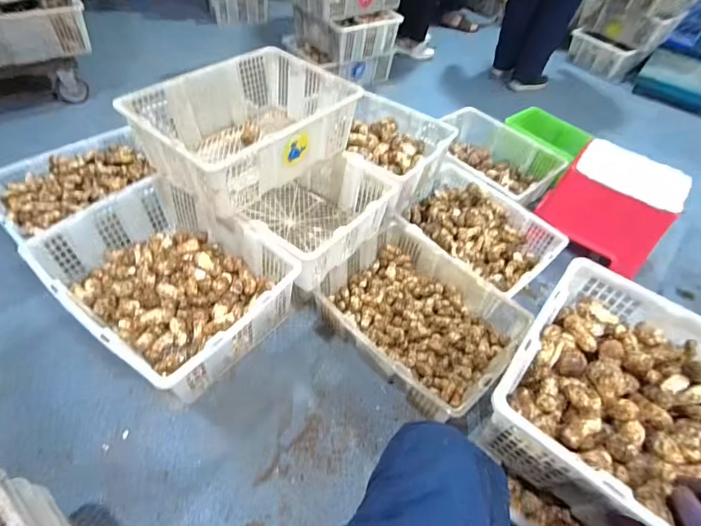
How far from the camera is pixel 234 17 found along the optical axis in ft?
7.039

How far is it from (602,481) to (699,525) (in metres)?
0.090

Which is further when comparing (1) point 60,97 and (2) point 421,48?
(2) point 421,48

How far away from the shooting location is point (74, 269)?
0.887m

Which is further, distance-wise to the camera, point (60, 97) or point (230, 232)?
point (60, 97)

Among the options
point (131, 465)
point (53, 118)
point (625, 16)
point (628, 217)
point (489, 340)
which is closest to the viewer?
point (131, 465)

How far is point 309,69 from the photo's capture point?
104.1 cm

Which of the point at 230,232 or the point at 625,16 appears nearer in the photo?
the point at 230,232

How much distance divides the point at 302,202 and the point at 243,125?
0.260 m

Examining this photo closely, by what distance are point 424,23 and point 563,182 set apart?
1240 mm

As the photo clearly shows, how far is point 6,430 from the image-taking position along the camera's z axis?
85.4 cm

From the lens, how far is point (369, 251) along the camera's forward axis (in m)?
1.132

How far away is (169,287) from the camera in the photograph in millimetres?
869

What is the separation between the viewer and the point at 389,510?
453 millimetres

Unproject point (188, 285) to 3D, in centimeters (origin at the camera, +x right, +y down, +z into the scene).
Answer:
(-35.1, 4.9, 87.9)

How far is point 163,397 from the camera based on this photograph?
0.926 m

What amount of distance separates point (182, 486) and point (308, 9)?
68.06 inches

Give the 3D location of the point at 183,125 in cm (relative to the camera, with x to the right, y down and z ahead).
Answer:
(-41.0, -33.8, 99.4)

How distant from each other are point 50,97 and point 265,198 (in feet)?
3.787

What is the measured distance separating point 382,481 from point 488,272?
80.8 cm

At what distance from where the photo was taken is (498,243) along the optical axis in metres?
1.212

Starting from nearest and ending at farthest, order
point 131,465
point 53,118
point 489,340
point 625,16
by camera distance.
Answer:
point 131,465 < point 489,340 < point 53,118 < point 625,16

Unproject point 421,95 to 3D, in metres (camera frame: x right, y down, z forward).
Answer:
(0.362, -0.860, 2.077)
